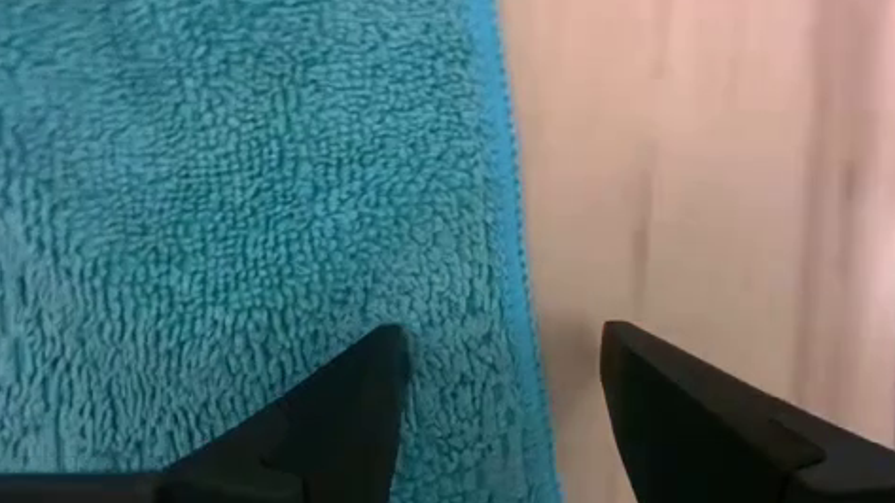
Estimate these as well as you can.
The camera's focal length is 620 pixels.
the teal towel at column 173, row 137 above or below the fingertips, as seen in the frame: Above
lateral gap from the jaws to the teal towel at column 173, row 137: Left by 6 cm
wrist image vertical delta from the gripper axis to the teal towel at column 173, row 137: Up by 4 cm
